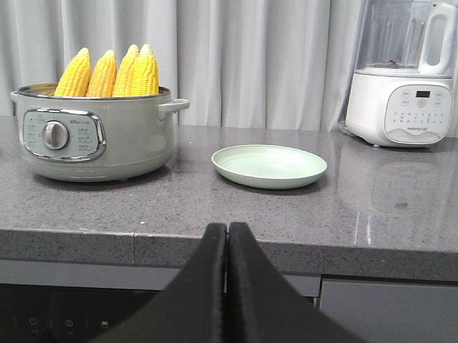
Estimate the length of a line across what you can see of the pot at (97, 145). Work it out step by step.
Actual size ≈ 12.2 cm
Edges: (97, 181), (99, 98)
Size in pixels = sqrt((99 - 97)^2 + (181 - 98)^2) = 83 px
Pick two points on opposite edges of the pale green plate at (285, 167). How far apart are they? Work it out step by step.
Actual size ≈ 19.1 cm
Edges: (213, 163), (325, 170)
Size in pixels = sqrt((325 - 213)^2 + (170 - 163)^2) = 112 px
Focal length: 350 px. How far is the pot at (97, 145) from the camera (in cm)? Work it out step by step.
Depth = focal length * actual size / size in pixels = 350 * 12.2 / 83 = 51.4 cm
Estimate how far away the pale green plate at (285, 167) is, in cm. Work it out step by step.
Depth = focal length * actual size / size in pixels = 350 * 19.1 / 112 = 59.7 cm
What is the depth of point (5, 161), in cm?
64.2
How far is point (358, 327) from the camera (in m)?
0.454
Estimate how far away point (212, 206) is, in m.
0.496
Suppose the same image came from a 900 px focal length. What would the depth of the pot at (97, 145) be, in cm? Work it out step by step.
Depth = focal length * actual size / size in pixels = 900 * 12.2 / 83 = 132.3 cm
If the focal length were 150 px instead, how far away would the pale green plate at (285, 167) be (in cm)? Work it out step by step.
Depth = focal length * actual size / size in pixels = 150 * 19.1 / 112 = 25.6 cm
